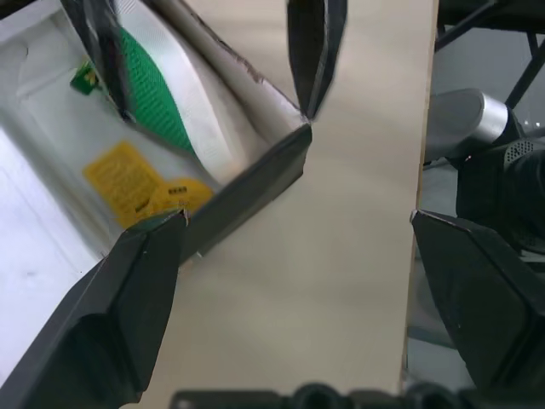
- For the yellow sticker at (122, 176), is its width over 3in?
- No.
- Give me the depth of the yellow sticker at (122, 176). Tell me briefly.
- Roughly 7.9in from the viewpoint.
